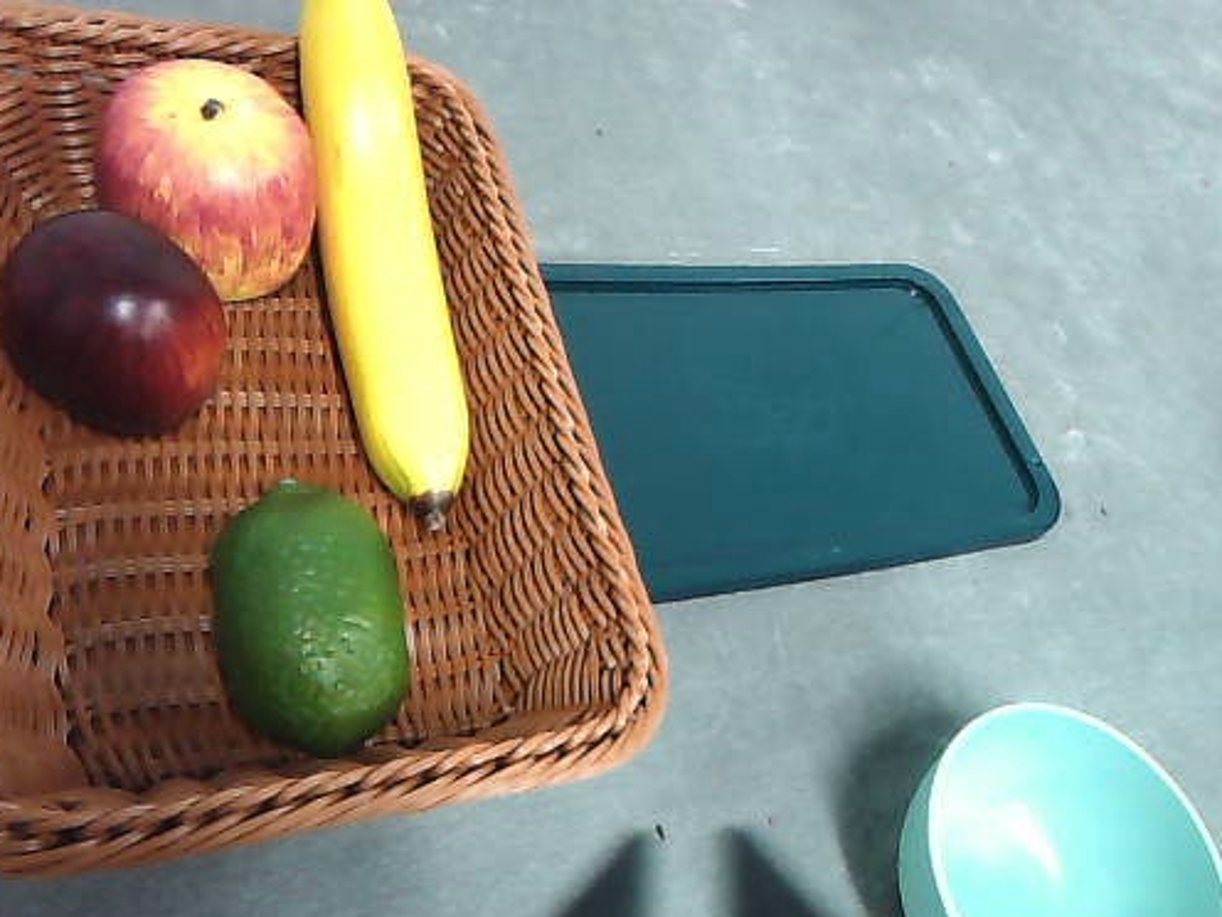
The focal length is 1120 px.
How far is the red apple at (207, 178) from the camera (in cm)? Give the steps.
Physical size ~ 6.1 cm
Edge pixels: (166, 232), (277, 91)
Size in the image = sqrt((277 - 166)**2 + (232 - 91)**2) = 179 px
Distance = focal length * physical size / size in the image = 1120 * 6.1 / 179 = 38.2 cm
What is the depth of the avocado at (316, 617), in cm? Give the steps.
Physical size ~ 5.3 cm
Edge pixels: (215, 636), (402, 601)
Size in the image = sqrt((402 - 215)**2 + (636 - 601)**2) = 190 px
Distance = focal length * physical size / size in the image = 1120 * 5.3 / 190 = 31.2 cm
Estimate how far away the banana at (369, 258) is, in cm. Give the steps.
Physical size ~ 4.0 cm
Edge pixels: (324, 267), (437, 246)
Size in the image = sqrt((437 - 324)**2 + (267 - 246)**2) = 115 px
Distance = focal length * physical size / size in the image = 1120 * 4.0 / 115 = 39.0 cm
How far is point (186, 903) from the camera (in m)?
0.316
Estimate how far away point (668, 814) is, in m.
0.386
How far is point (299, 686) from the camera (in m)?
0.308
